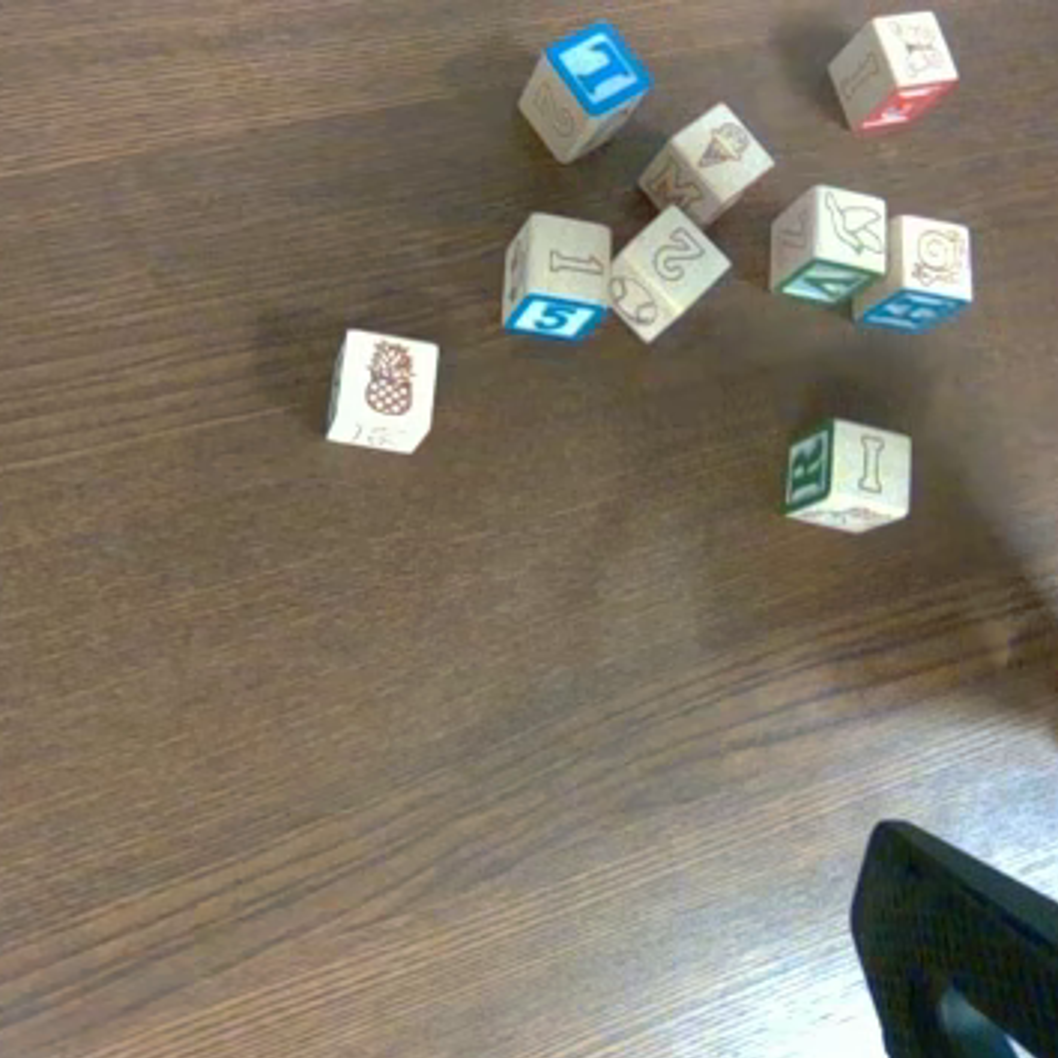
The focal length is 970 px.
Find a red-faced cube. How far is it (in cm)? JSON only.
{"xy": [895, 70], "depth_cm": 37.6}
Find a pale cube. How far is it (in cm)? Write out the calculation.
Pixel: (847, 476)
Edges: (842, 527), (856, 426)
Apparent span = sqrt((856 - 842)^2 + (527 - 426)^2) = 102 px
Actual span: about 3.6 cm
Distance = focal length * actual span / apparent span = 970 * 3.6 / 102 = 34.2 cm
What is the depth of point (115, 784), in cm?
30.2
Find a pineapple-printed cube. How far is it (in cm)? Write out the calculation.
Pixel: (390, 363)
Edges: (374, 445), (392, 339)
Apparent span = sqrt((392 - 374)^2 + (445 - 339)^2) = 108 px
Actual span: about 3.5 cm
Distance = focal length * actual span / apparent span = 970 * 3.5 / 108 = 31.4 cm
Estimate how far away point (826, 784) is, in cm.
34.4
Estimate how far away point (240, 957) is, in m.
0.298
